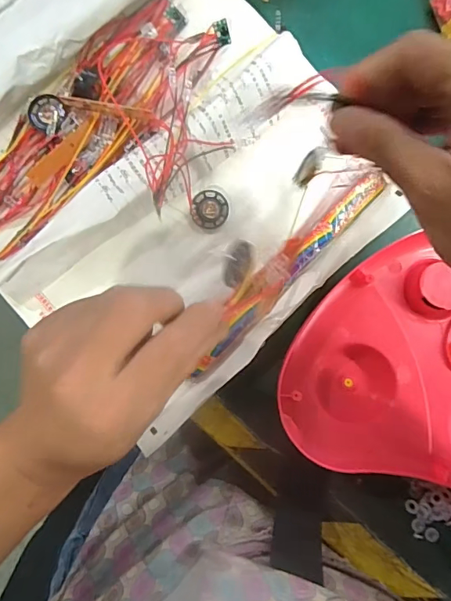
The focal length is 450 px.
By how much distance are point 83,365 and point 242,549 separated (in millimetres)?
189

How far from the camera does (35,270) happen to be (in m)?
0.315

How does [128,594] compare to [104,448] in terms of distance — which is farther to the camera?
[128,594]

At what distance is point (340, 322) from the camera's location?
319mm

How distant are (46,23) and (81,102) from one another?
0.175ft

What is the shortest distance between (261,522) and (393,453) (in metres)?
0.107

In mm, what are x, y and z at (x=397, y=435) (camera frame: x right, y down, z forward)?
(117, 92, 309)

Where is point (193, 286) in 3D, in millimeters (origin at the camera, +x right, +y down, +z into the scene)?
(-25, -11, 346)

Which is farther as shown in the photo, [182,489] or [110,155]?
[182,489]

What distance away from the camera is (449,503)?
1.090 feet

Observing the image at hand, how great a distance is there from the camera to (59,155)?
340mm

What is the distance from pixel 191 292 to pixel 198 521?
0.549 feet

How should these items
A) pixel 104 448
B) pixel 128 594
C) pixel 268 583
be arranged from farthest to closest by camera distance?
pixel 128 594, pixel 268 583, pixel 104 448

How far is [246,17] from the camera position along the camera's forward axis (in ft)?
1.160

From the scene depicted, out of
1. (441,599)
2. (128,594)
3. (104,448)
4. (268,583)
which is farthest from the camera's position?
(441,599)

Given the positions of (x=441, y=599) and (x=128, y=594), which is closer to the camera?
(x=128, y=594)

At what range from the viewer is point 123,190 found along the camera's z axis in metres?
0.313

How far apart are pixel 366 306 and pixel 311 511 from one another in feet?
0.491

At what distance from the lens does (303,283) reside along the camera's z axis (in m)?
0.344

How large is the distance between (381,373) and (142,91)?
0.903 feet

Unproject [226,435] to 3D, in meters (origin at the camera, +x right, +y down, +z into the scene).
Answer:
(0.001, 0.102, 0.342)

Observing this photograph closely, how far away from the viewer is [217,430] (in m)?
0.342

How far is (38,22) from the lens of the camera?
0.317 meters
